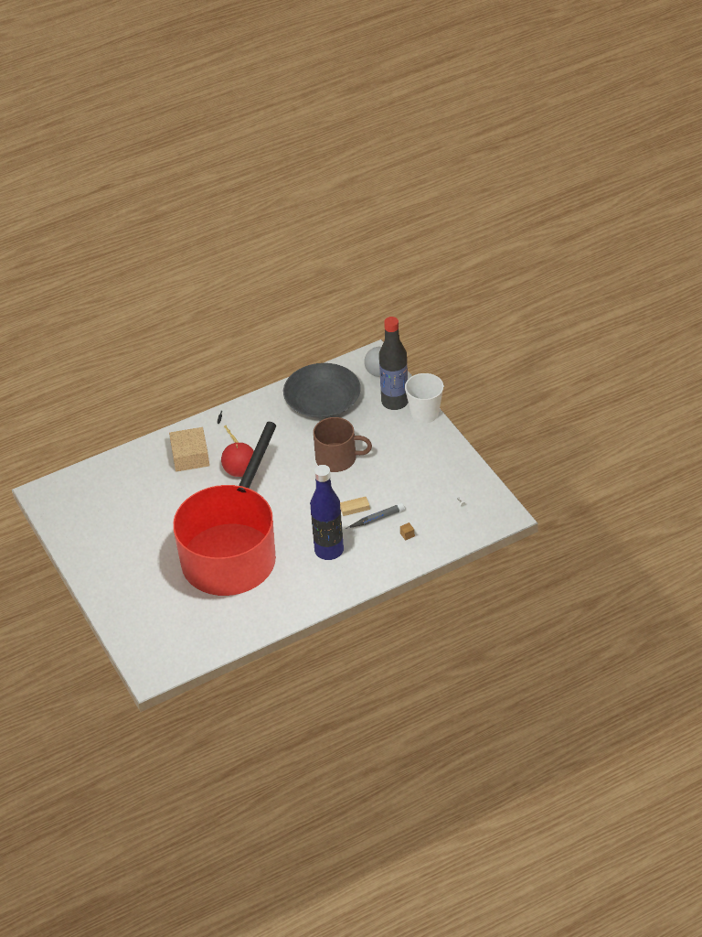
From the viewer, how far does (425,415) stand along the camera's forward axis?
4158 mm

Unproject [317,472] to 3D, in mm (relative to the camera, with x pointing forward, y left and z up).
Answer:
(3770, 65, -8)

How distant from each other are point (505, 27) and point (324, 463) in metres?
2.934

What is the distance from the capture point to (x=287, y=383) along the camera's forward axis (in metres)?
4.238

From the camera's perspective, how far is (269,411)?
13.875 feet

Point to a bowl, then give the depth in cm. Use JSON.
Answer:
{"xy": [322, 390], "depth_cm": 426.1}

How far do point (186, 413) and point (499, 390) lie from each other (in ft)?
2.829

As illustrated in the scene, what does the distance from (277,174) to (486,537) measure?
2410 millimetres

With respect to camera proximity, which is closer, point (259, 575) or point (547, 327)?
point (259, 575)

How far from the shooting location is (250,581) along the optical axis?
12.652ft

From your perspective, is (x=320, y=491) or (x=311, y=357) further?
(x=311, y=357)

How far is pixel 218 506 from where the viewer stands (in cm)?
395.7

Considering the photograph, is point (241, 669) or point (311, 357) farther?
point (311, 357)

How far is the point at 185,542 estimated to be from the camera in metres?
3.946

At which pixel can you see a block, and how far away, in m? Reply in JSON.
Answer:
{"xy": [355, 506], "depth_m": 3.999}

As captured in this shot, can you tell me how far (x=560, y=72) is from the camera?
634.9 centimetres

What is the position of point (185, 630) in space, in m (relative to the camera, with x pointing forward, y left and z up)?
(3.808, 0.327, -0.320)

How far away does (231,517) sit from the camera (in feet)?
13.066

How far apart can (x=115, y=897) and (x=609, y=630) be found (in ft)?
4.430
